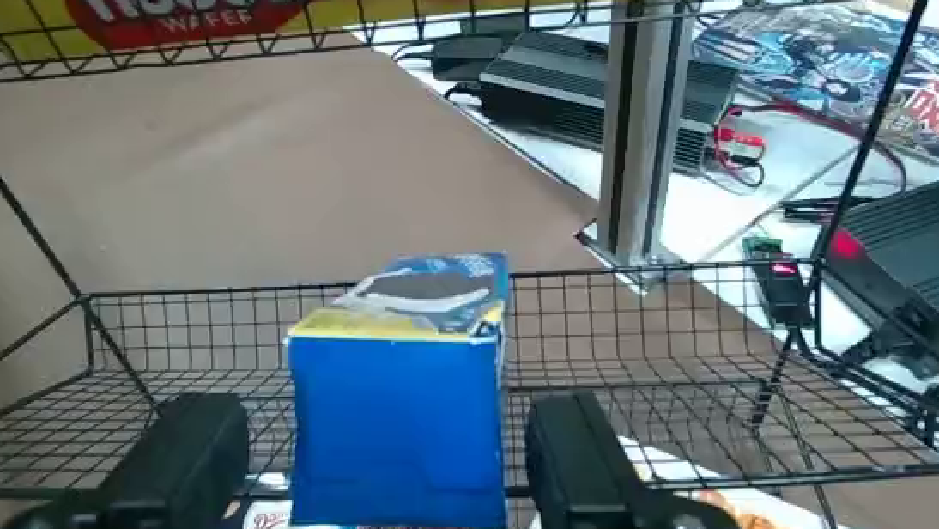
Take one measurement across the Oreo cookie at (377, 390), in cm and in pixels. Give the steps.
Physical span ≈ 5.4 cm
Edges: (294, 390), (500, 391)
Span in the image = √((500 - 294)² + (391 - 390)²) = 206 px
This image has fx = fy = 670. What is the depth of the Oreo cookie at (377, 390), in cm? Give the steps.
Depth = focal length × physical span / span in the image = 670 × 5.4 / 206 = 17.6 cm
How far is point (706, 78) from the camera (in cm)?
66.5
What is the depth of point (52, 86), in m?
0.924
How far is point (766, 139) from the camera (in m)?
0.663
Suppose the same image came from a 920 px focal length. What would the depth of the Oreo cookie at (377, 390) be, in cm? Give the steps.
Depth = focal length × physical span / span in the image = 920 × 5.4 / 206 = 24.1 cm
